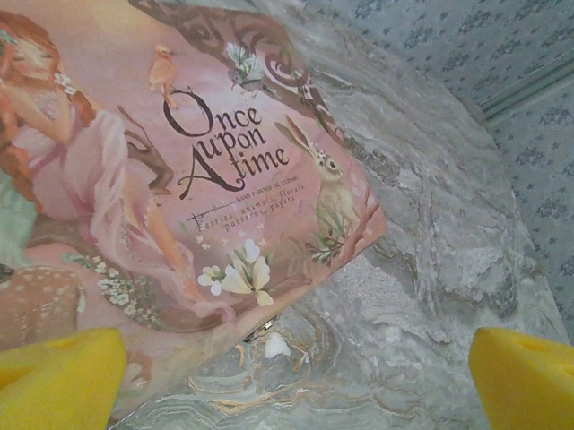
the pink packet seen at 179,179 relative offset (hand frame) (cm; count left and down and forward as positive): (5, -2, 8)
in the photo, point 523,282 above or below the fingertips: above
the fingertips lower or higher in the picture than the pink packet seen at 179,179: lower
